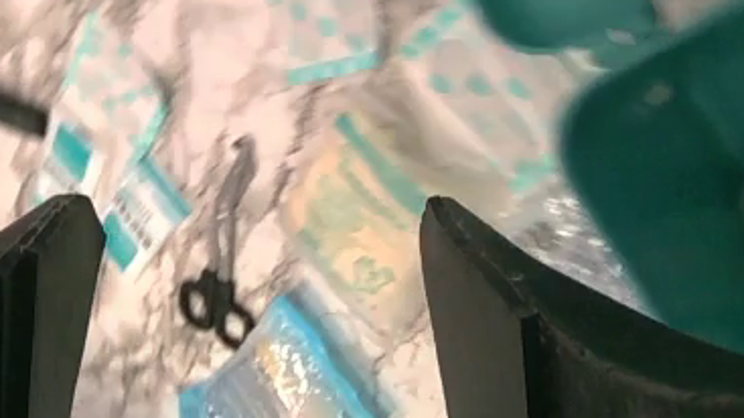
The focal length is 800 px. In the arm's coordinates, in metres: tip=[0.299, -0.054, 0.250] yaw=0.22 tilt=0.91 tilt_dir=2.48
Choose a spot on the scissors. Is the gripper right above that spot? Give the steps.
Scissors: pixel (209, 305)
Where the gripper would land: (633, 55)
Gap right in the picture: about -0.247 m
Gap up in the picture: about -0.182 m
Picture right, in the arm's axes = (cos(yaw), sin(yaw)) = (cos(0.22), sin(0.22)) = (0.976, 0.218)
Picture up, in the arm's axes = (-sin(yaw), cos(yaw)) = (-0.218, 0.976)
Move = gap right * picture right + gap up * picture up = -0.247 * (0.976, 0.218) + (-0.182) * (-0.218, 0.976) = (-0.201, -0.231) m
Goal = tip + move = (0.299, -0.054) + (-0.201, -0.231) = (0.098, -0.285) m
Length of the move = sqrt((-0.201)^2 + (-0.231)^2) = 0.306 m
Lined up (within 0.02 m)? 0.306 >= 0.02, so no
